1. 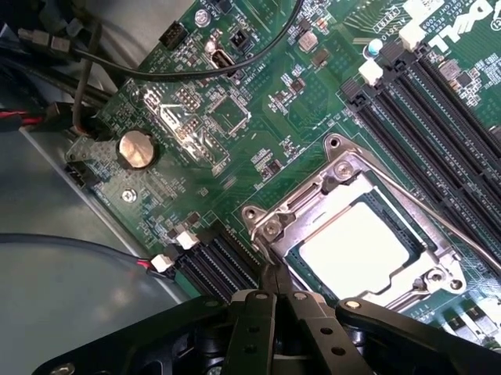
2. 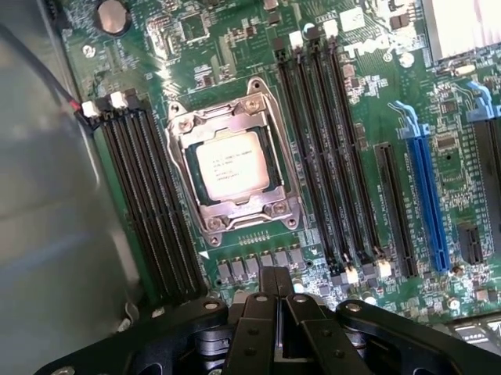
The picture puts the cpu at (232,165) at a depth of 201 millimeters.
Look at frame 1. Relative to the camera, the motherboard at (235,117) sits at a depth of 157 millimeters.
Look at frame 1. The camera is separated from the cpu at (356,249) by 152 millimeters.
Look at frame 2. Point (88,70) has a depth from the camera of 208 millimeters.
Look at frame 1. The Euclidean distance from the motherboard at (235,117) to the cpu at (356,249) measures 89 millimeters.
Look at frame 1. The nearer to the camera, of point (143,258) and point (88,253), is point (88,253).
